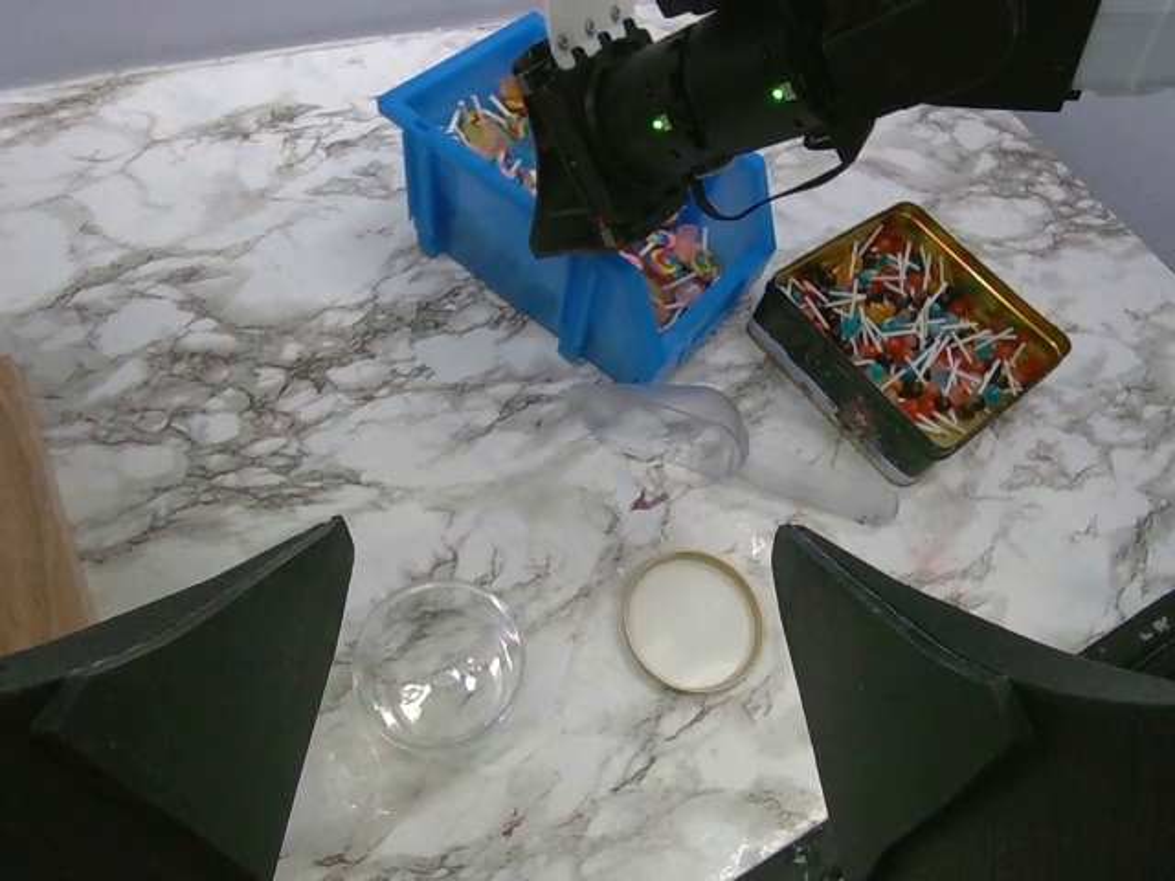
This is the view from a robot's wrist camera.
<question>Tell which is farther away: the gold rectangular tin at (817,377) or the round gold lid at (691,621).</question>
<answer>Farther: the gold rectangular tin</answer>
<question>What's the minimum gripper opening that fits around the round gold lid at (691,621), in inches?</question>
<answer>3.5 inches wide.</answer>
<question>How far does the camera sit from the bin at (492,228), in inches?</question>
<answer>Close to 18.4 inches.</answer>
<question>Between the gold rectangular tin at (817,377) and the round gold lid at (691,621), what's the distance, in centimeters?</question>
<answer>Just about 20.0 centimeters.</answer>
